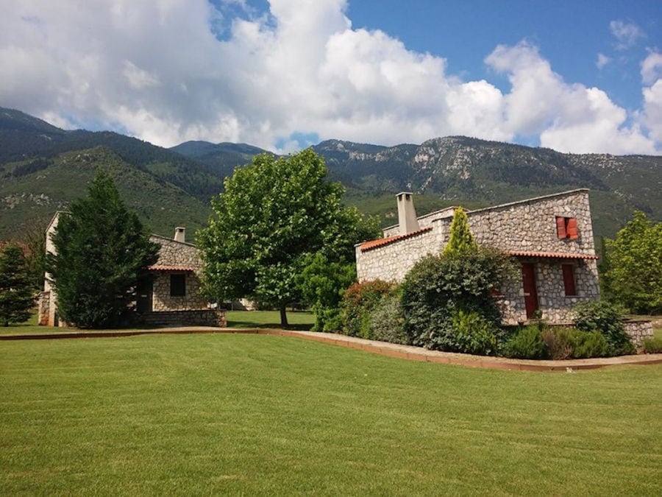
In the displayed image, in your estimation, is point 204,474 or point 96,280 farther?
point 96,280

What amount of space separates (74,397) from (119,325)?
17.3 m

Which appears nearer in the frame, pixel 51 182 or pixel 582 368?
pixel 582 368

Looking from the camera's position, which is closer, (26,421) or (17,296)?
(26,421)

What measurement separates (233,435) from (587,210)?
1918cm

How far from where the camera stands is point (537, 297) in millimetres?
17500

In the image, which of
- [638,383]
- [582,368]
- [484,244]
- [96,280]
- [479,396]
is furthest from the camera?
[96,280]

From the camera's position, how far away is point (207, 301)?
27750 millimetres

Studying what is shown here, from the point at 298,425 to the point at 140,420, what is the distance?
6.10 ft

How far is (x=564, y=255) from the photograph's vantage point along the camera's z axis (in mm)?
17609

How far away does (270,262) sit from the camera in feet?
71.7

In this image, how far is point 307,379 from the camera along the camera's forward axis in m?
8.70

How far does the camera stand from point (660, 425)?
19.8ft

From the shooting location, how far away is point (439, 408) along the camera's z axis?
679 centimetres

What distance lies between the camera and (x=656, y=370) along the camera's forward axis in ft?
36.6

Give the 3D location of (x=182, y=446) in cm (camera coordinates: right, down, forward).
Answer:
(-146, 196, 451)

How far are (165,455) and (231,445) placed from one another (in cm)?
65

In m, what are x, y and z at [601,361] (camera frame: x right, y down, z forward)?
(7.08, 2.97, 11.96)

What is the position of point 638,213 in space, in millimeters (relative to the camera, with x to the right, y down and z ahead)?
(28548, -3282, 42438)

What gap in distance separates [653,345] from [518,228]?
5880 millimetres

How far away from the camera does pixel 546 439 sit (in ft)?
17.4

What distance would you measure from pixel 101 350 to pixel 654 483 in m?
11.7

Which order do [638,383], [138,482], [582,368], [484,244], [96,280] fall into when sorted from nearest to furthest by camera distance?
[138,482]
[638,383]
[582,368]
[484,244]
[96,280]
